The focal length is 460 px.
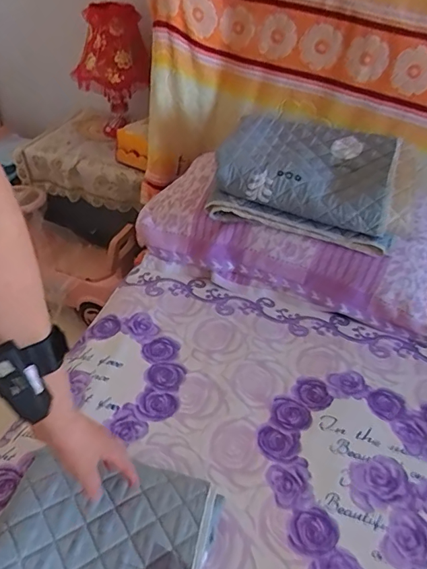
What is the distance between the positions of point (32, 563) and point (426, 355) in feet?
2.464

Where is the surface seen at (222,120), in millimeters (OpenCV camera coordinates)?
(24, -431, 1200)

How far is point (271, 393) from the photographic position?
786 mm

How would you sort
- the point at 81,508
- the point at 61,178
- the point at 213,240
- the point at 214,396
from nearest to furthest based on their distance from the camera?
the point at 81,508 < the point at 214,396 < the point at 213,240 < the point at 61,178

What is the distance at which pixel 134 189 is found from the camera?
4.301ft

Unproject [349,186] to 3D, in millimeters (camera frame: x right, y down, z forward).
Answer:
(260, -187, 872)

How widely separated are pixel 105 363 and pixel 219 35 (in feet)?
2.628

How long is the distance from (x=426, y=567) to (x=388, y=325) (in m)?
0.434

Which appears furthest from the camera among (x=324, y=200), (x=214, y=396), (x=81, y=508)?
(x=324, y=200)

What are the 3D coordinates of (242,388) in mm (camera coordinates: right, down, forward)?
(49, 180, 786)

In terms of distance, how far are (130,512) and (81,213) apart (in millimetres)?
1177

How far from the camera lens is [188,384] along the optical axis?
31.17 inches

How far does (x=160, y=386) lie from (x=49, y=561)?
12.61 inches

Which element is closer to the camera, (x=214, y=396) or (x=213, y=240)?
(x=214, y=396)

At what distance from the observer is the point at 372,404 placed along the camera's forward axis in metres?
0.784

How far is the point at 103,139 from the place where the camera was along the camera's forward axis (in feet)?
5.001

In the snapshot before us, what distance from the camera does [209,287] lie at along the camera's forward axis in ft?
3.218

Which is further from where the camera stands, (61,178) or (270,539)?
(61,178)

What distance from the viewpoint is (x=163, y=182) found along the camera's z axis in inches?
49.99

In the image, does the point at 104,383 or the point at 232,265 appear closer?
the point at 104,383

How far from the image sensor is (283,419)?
2.466ft

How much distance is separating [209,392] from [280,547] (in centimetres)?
25.8

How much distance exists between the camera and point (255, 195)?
2.881 ft
